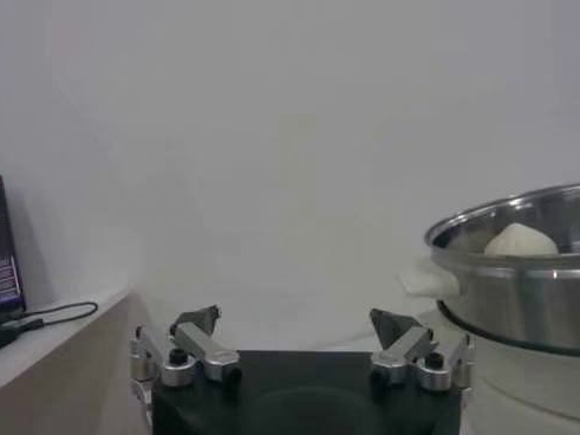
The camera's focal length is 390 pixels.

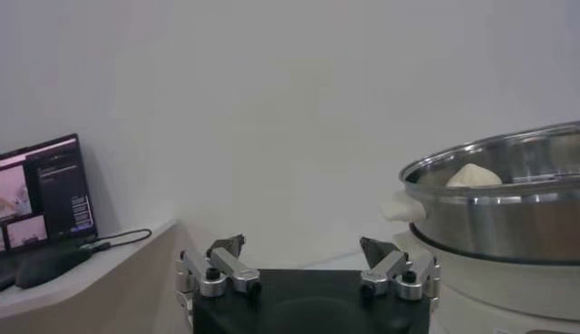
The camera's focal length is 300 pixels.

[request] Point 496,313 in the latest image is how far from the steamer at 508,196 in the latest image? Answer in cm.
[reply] 13.4 cm
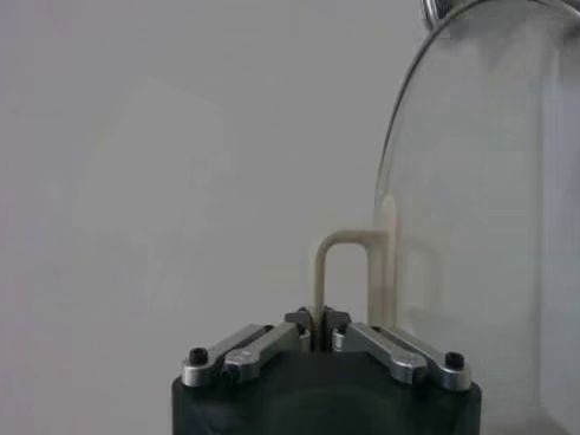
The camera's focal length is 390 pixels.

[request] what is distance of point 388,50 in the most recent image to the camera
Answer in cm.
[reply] 55.4 cm
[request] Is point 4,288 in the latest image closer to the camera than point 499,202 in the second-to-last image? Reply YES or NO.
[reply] NO
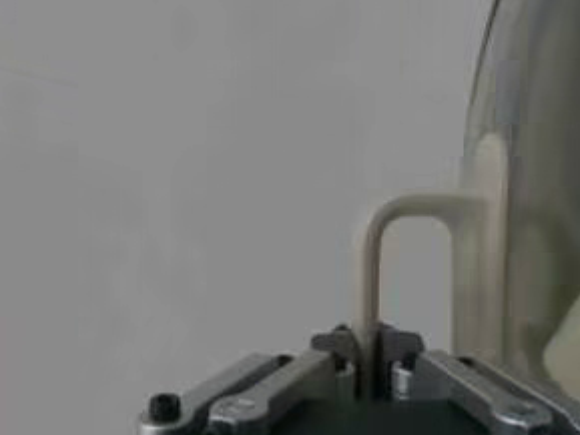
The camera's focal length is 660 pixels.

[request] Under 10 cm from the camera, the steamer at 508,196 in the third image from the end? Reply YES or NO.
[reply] NO
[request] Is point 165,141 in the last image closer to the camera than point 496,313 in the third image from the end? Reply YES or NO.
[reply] NO
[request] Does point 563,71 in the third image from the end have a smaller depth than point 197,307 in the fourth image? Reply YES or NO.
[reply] NO
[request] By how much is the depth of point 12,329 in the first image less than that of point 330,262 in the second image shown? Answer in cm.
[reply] 18.5 cm
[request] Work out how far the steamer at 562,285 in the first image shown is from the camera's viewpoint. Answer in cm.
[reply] 26.7 cm
